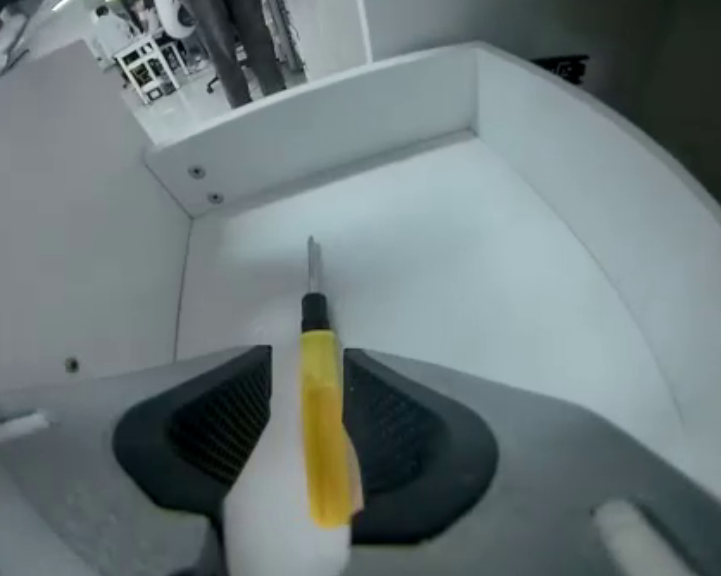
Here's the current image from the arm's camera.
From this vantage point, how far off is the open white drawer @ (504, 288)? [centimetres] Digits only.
16.1
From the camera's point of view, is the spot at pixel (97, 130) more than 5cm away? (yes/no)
Yes
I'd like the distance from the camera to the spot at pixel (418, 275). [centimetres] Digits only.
17.1
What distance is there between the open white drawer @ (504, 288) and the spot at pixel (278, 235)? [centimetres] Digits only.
16.3
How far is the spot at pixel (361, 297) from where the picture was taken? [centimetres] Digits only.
17.0
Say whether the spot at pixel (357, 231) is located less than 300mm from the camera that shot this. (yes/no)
Yes
